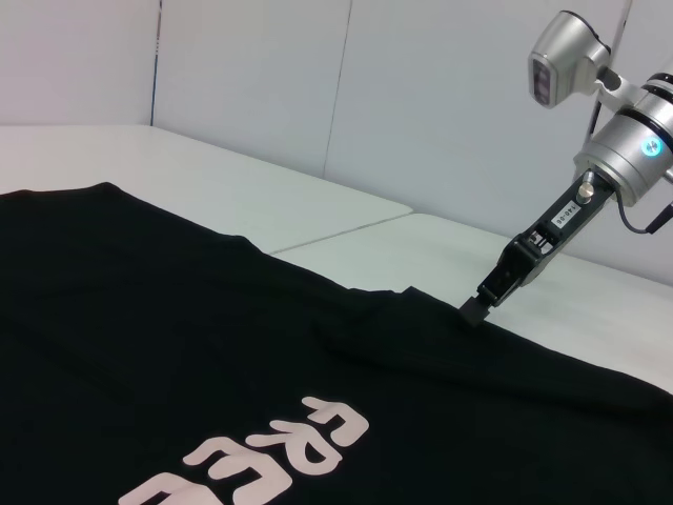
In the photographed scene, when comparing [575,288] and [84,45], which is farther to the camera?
[84,45]

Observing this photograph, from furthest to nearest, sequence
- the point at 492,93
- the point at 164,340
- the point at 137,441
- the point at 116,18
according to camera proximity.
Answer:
1. the point at 116,18
2. the point at 492,93
3. the point at 164,340
4. the point at 137,441

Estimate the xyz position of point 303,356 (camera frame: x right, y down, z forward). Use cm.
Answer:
(-1.8, 6.8, 44.0)

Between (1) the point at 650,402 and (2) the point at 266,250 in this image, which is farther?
(2) the point at 266,250

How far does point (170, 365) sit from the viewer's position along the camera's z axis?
1.312ft

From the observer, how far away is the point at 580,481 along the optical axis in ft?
1.179

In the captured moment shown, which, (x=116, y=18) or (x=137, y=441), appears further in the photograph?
(x=116, y=18)

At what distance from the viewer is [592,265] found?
0.817 metres

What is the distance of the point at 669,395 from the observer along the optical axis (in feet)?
1.503

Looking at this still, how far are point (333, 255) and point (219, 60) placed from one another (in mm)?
537

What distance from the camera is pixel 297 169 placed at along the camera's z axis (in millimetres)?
1034

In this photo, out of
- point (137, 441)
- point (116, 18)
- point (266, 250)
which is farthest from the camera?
point (116, 18)

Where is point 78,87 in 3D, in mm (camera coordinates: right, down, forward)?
(-395, -266, 1017)

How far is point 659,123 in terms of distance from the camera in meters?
0.454

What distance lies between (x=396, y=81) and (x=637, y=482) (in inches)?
26.57

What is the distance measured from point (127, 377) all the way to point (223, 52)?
2.597ft

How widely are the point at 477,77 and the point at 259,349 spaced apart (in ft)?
1.892

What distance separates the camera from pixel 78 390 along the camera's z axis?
35.8cm

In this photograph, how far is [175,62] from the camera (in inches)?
43.72

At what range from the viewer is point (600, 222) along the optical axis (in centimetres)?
82.0

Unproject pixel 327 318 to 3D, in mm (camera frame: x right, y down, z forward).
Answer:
(-1, 49, 507)

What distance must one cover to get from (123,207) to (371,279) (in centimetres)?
27.4

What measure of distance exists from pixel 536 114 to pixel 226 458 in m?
0.667
